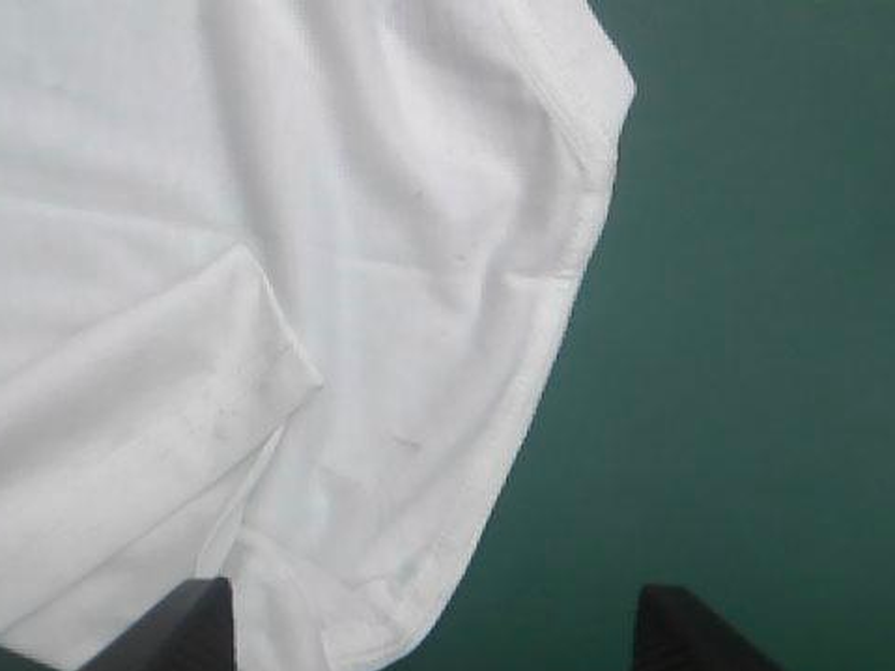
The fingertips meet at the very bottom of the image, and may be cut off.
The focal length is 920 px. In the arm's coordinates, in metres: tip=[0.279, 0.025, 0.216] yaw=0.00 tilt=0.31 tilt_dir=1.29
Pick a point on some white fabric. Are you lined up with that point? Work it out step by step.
White fabric: pixel (204, 285)
Going straight down, the gripper lands at: (385, 489)
Offset right in the picture ≈ -0.049 m
Offset up in the picture ≈ 0.055 m
Picture right, in the arm's axes = (cos(yaw), sin(yaw)) = (cos(0.00), sin(0.00)) = (1.000, 0.000)
Picture up, in the arm's axes = (-sin(yaw), cos(yaw)) = (0.000, 1.000)
Move = offset right × picture right + offset up × picture up = -0.049 × (1.000, 0.000) + 0.055 × (0.000, 1.000) = (-0.049, 0.055) m
New position = tip + move = (0.279, 0.025) + (-0.049, 0.055) = (0.230, 0.080) m
Distance to move = √((-0.049)² + 0.055²) = 0.074 m
Lined up (within 0.02 m)? 0.074 ≥ 0.02, so no
